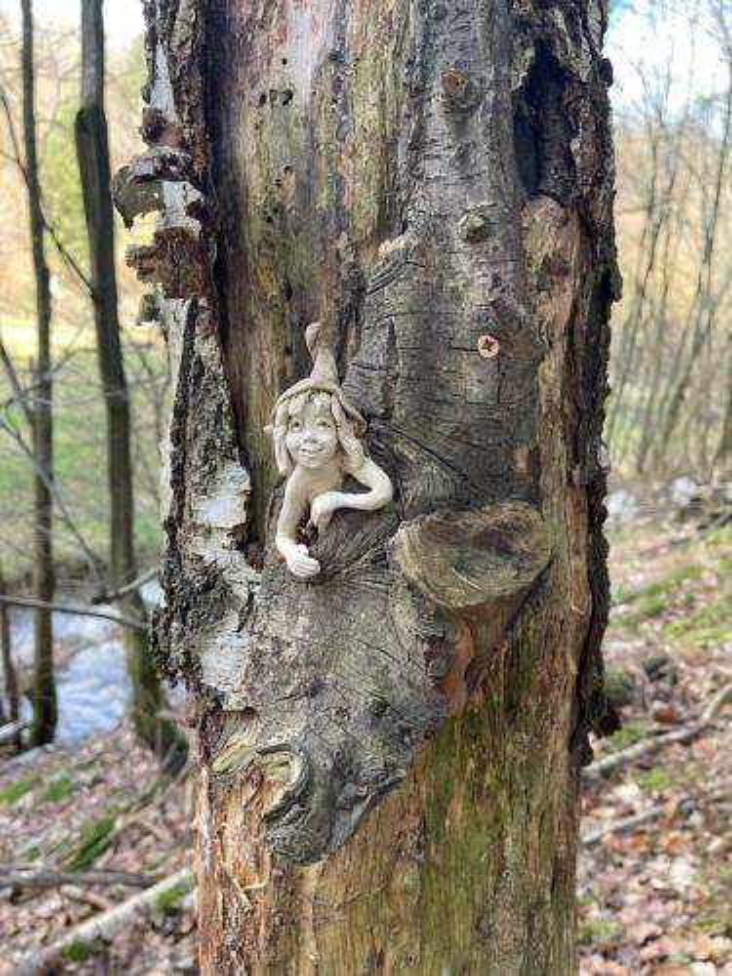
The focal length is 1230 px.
Operator: How far into the scene is the fallen branch @ <621, 824>, counting from the camera? Roughly is fine.
Robot: 2.2 m
